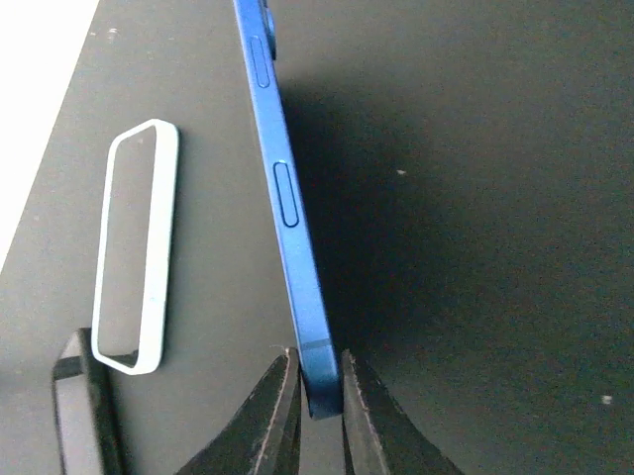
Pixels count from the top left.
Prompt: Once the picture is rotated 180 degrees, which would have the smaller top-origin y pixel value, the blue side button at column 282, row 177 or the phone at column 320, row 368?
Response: the phone

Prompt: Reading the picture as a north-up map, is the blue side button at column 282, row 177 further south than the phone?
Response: no

